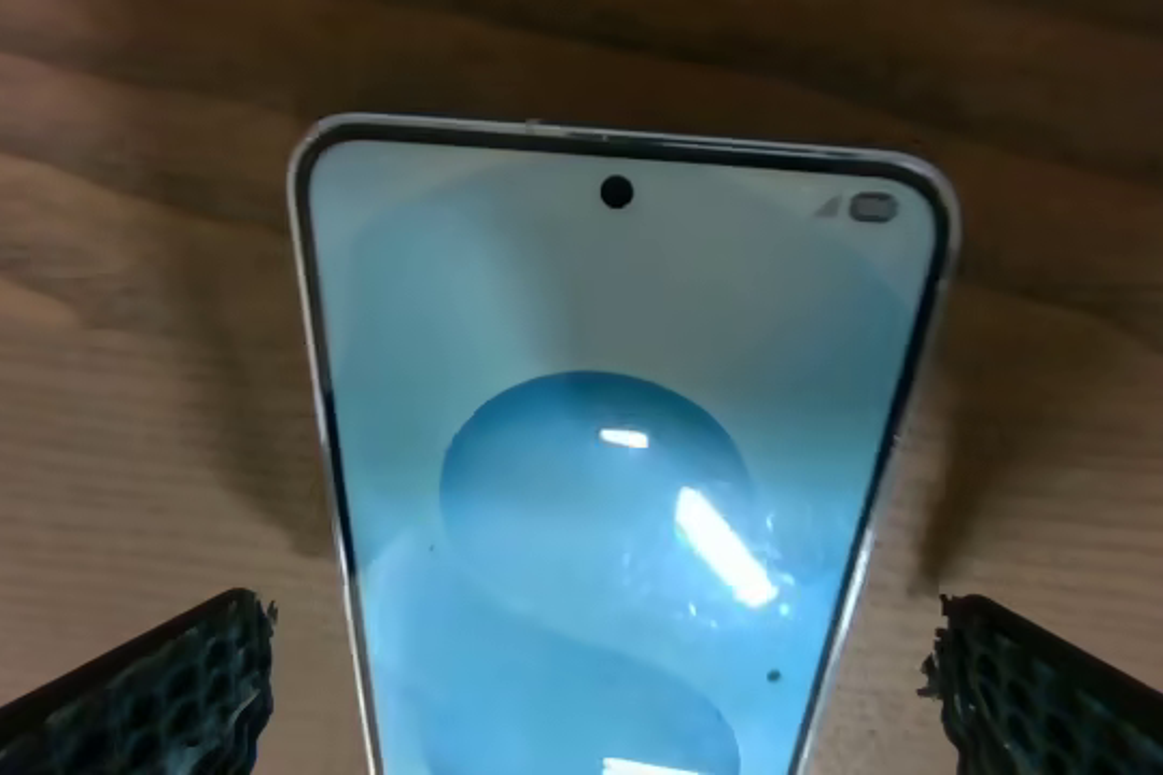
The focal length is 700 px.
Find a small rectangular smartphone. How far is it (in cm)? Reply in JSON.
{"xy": [621, 308], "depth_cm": 7.8}
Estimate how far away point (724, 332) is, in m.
0.079
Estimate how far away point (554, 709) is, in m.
0.107
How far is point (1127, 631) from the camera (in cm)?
10.5
